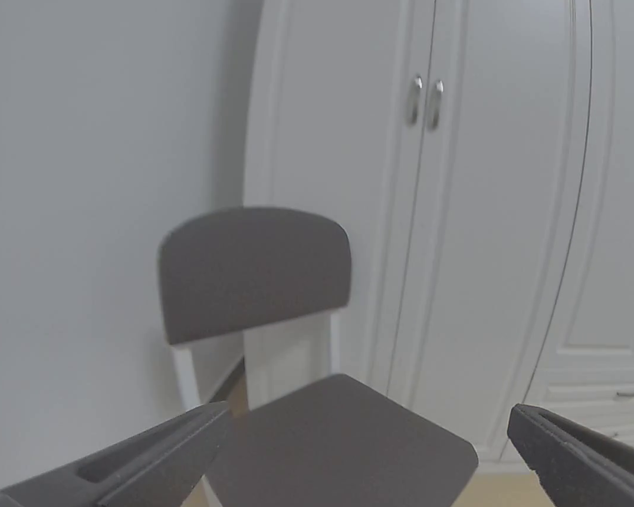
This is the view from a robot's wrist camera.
Pixel column 315, row 219 sits 59.6 cm from the camera.
The direct distance between pixel column 231, row 181 and pixel column 199, row 254 works out to 68.2 cm.
Straight-line distance, pixel column 363, row 72 to pixel column 203, row 108: 49.1 cm.
Pixel column 231, row 181 lies at roughly 107.6 cm from the camera.
The 3D distance between pixel column 315, row 219 and pixel column 365, row 7 comes to 49.1 cm.
